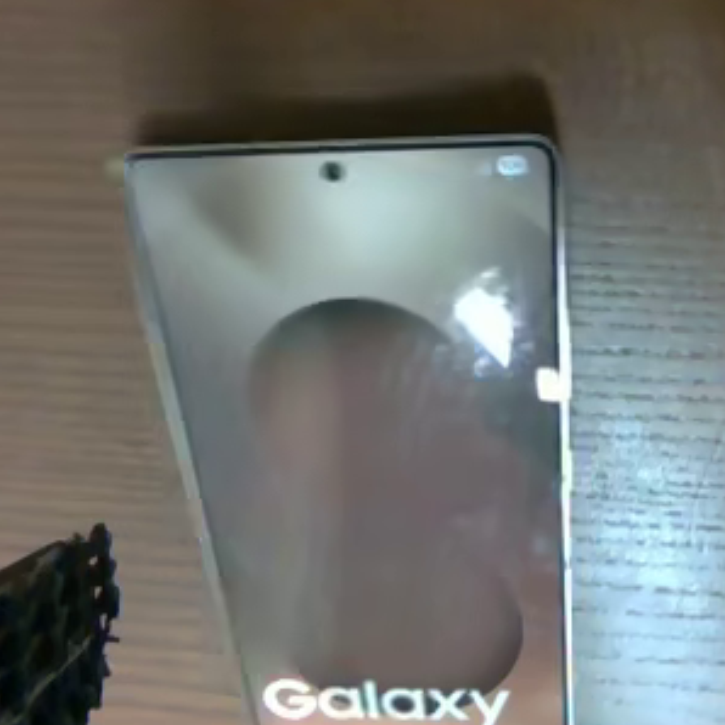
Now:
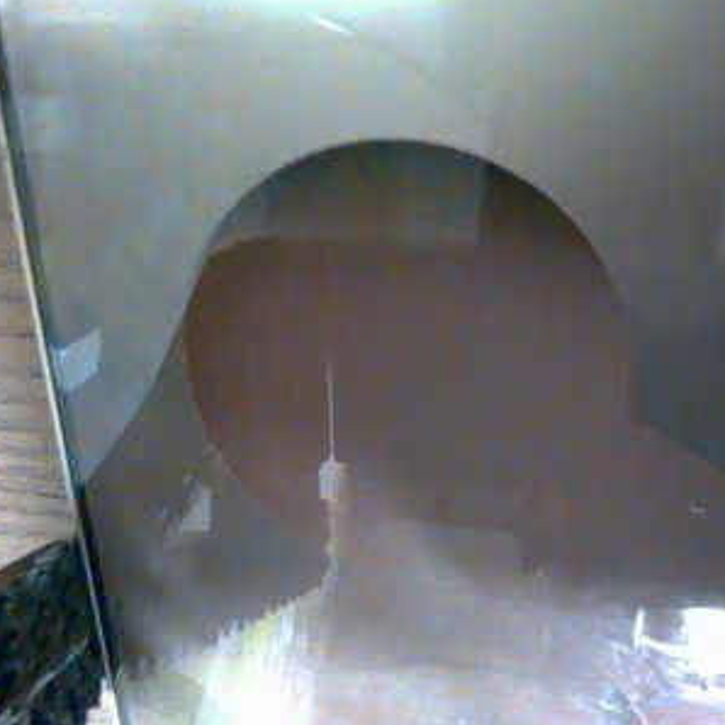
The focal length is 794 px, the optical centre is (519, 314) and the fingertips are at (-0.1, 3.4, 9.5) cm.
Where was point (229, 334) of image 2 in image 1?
[276, 390]
